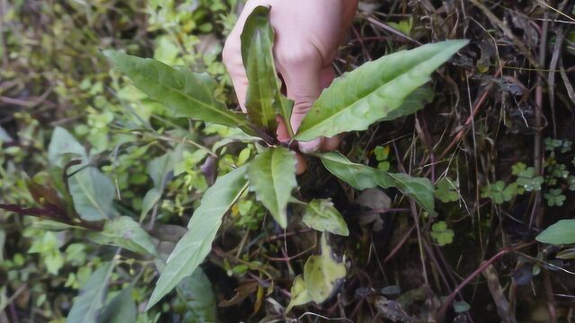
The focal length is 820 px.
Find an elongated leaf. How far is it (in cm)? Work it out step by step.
Position in the image: (375, 91)
Edge pixels: (296, 135), (466, 40)
Size in pixels = √((466 − 296)² + (135 − 40)²) = 195 px
True size ≈ 10.7 cm
Depth = focal length × true size ÷ size in pixels = 820 × 10.7 ÷ 195 = 45.0 cm
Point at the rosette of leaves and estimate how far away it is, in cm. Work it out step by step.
Position in the image: (263, 111)
Edge pixels: (169, 257), (465, 44)
Size in pixels = √((465 − 169)² + (257 − 44)²) = 365 px
True size ≈ 20.9 cm
Depth = focal length × true size ÷ size in pixels = 820 × 20.9 ÷ 365 = 47.0 cm
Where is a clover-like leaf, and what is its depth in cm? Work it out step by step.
Position in the image: (500, 192)
Edge pixels: (482, 193), (517, 190)
Size in pixels = √((517 − 482)² + (193 − 190)²) = 35 px
True size ≈ 2.5 cm
Depth = focal length × true size ÷ size in pixels = 820 × 2.5 ÷ 35 = 58.6 cm
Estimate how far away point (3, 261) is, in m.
0.691
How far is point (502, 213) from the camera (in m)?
0.570
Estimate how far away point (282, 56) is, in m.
0.482
